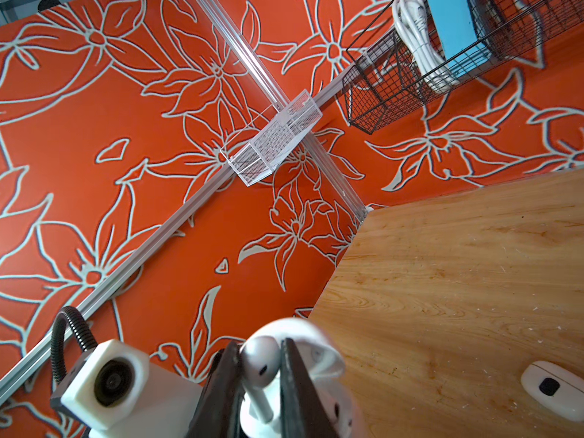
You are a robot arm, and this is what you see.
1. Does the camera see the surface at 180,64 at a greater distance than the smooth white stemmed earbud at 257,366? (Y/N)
Y.
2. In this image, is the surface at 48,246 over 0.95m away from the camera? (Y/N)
N.
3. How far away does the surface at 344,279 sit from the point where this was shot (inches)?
Roughly 28.3in.
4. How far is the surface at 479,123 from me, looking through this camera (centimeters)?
That's 58.4cm.
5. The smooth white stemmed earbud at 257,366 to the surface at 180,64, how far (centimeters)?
About 78.7cm, straight-line.
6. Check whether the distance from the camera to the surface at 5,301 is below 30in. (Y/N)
Y.
